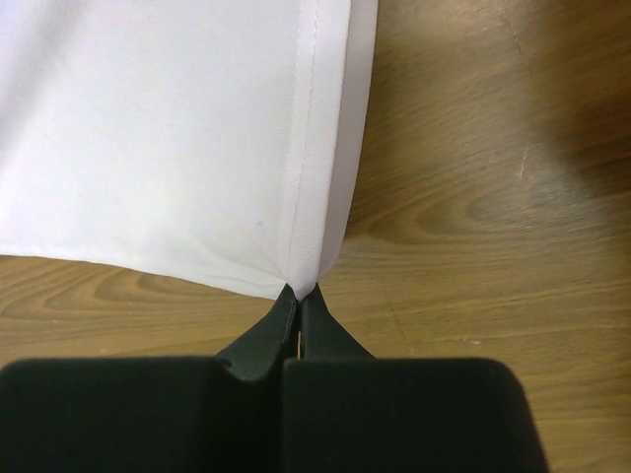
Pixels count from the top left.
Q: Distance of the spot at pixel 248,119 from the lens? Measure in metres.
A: 0.164 metres
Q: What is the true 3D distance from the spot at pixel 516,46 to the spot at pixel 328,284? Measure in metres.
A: 0.123 metres
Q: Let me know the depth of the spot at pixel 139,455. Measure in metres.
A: 0.029 metres
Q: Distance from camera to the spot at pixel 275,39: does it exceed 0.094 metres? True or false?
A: true
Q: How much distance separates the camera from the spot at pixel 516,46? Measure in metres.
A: 0.132 metres
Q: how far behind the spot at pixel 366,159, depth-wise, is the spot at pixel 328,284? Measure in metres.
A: 0.030 metres
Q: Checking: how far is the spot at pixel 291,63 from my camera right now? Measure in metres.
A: 0.151 metres
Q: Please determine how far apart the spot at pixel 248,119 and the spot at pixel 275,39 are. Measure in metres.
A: 0.033 metres
